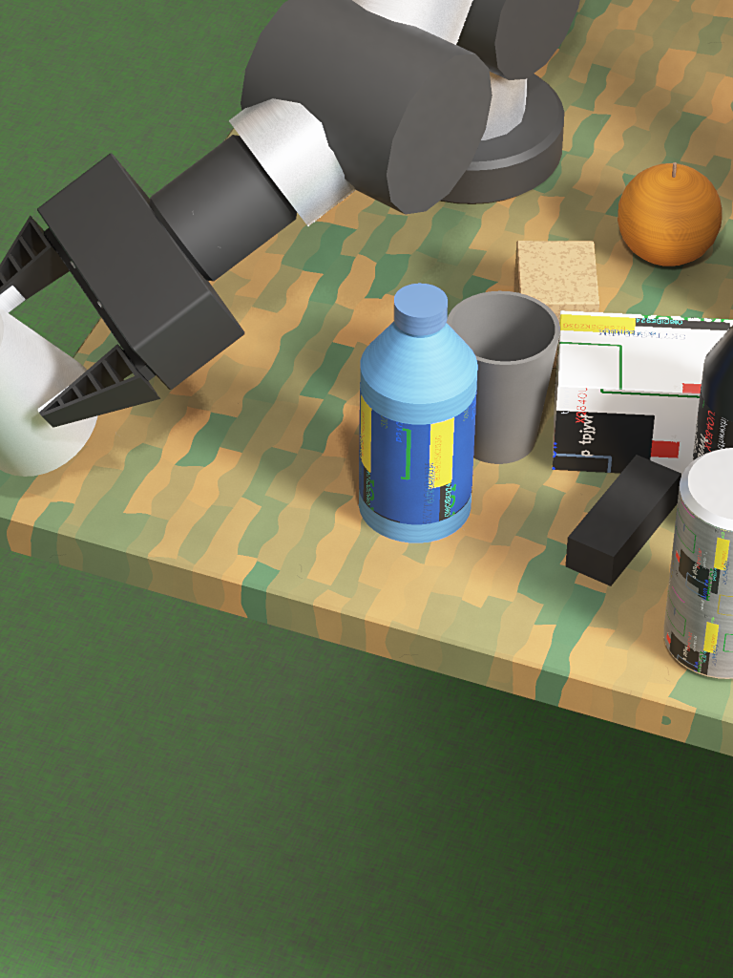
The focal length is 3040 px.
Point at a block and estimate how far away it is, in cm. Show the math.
Location: (622, 520)
Endpoints: (598, 500), (647, 539)
Apparent span = √((647 − 598)² + (539 − 500)²) = 63 px
True span ≈ 3.7 cm
Depth = focal length × true span / apparent span = 3040 × 3.7 / 63 = 178.5 cm
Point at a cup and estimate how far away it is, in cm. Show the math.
Location: (508, 369)
Endpoints: (497, 292), (529, 453)
Apparent span = √((529 − 497)² + (453 − 292)²) = 164 px
True span ≈ 10.0 cm
Depth = focal length × true span / apparent span = 3040 × 10.0 / 164 = 185.4 cm
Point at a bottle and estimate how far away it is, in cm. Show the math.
Location: (417, 422)
Endpoints: (360, 412), (475, 414)
Apparent span = √((475 − 360)² + (414 − 412)²) = 115 px
True span ≈ 6.5 cm
Depth = focal length × true span / apparent span = 3040 × 6.5 / 115 = 171.8 cm
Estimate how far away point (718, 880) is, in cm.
261.4
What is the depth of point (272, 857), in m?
2.627
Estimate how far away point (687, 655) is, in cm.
169.8
